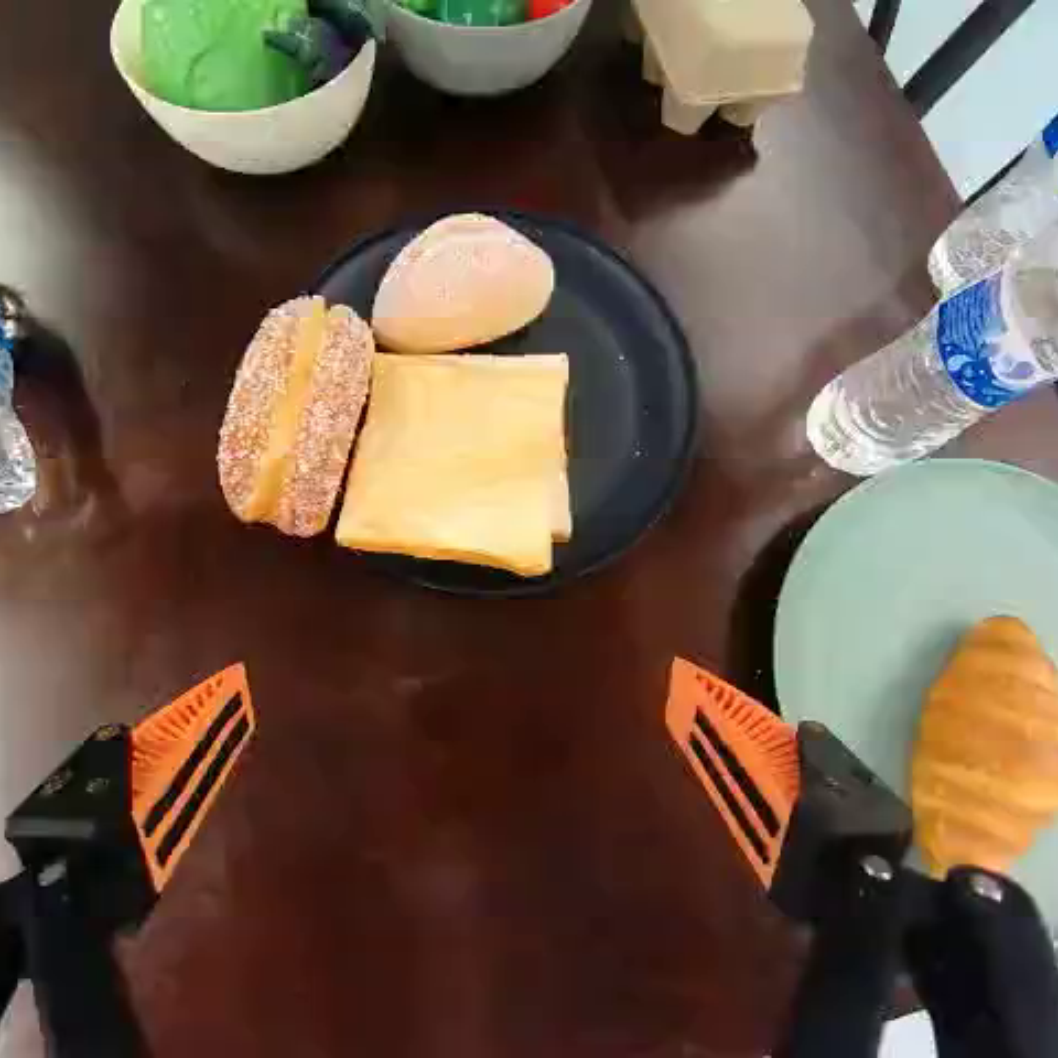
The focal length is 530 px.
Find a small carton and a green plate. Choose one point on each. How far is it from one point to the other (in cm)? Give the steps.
Small carton: pixel (724, 51), depth: about 32.5 cm
Green plate: pixel (856, 631), depth: about 28.9 cm
Gap across the image: about 36.8 cm
Depth gap = 32.5 - 28.9 = 3.6 cm
Total distance = sqrt(gap across the image^2 + depth gap^2) = sqrt(36.8^2 + 3.6^2) = 37.0 cm
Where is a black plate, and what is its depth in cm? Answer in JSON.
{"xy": [631, 439], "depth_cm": 31.8}
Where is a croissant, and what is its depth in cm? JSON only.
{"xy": [992, 746], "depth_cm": 24.5}
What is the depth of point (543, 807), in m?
0.27
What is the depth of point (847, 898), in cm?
9.6
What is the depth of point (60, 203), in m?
0.36
